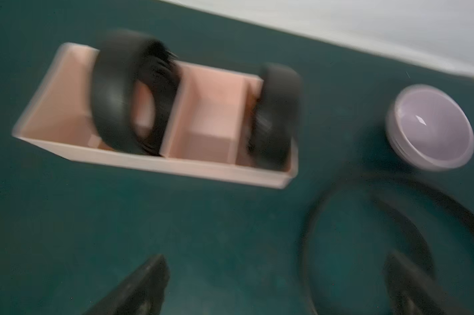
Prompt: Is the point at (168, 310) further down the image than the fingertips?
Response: Yes

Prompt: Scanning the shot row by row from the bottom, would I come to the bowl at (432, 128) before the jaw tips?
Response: No

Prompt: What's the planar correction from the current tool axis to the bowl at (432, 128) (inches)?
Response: Right 10.6 inches; down 2.3 inches

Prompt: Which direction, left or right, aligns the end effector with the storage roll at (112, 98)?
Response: Left

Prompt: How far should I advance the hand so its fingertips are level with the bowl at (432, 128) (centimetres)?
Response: 28.3 centimetres

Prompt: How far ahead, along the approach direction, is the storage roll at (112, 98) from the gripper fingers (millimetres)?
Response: 129 millimetres

